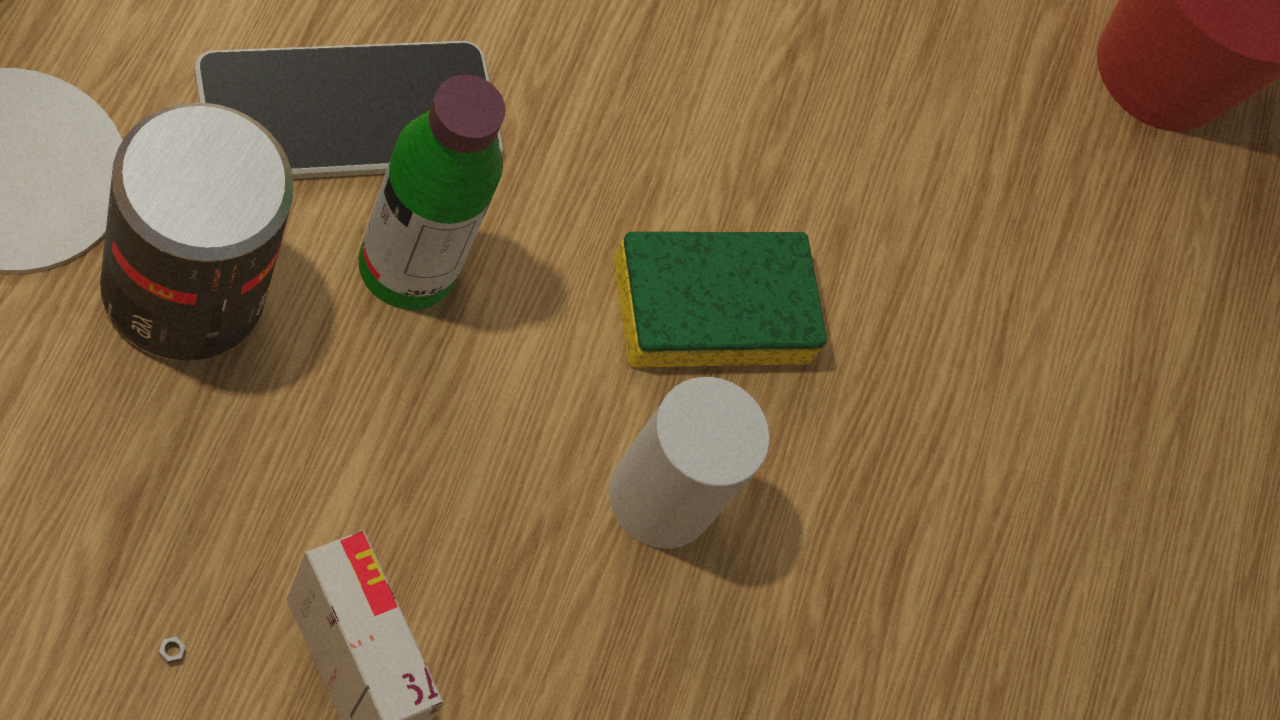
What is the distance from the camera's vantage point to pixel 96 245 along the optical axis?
38.86 inches

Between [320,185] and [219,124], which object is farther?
[320,185]

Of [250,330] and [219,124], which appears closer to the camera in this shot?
[219,124]

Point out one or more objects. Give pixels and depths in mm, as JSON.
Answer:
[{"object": "sponge", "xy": [718, 299], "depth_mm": 1033}, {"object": "phone", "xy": [335, 97], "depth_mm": 1042}]

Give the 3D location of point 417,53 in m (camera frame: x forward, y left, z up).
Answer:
(1.065, 0.109, 0.151)

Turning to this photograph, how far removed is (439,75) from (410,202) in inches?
5.89

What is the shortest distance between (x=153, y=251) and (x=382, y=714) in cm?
21.0

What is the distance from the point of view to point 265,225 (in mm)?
891

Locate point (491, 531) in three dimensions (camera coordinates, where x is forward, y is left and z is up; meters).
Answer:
(0.982, 0.067, -0.078)

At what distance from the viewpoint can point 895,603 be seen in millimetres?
1022

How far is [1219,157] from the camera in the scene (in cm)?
118.5

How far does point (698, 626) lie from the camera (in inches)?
38.99

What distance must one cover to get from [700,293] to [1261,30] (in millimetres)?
322

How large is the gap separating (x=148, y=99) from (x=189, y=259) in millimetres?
172

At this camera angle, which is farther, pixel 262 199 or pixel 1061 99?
pixel 1061 99

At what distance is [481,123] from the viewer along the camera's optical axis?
0.893 metres

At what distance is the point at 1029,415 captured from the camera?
3.558 feet

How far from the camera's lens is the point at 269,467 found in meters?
0.966
